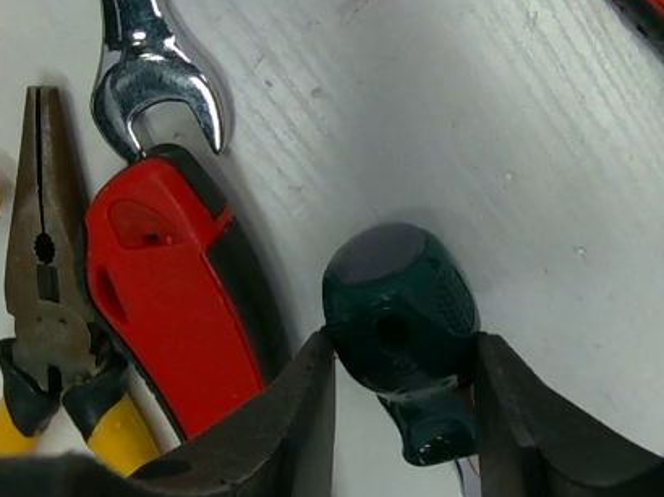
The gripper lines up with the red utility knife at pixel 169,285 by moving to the left.
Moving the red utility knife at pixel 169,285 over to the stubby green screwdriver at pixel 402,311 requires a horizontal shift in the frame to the right.
